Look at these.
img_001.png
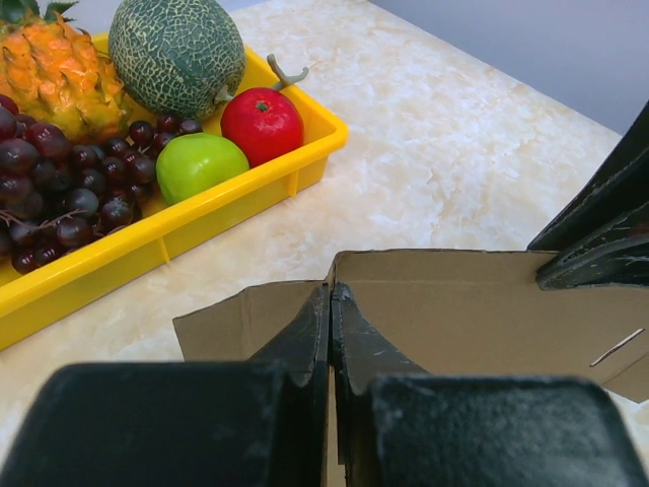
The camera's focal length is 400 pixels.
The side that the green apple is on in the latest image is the left.
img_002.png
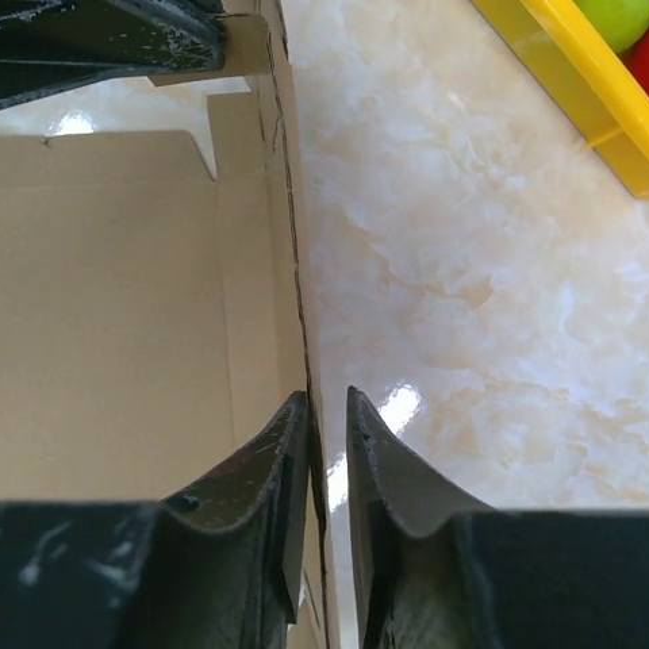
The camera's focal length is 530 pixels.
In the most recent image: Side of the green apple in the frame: right.
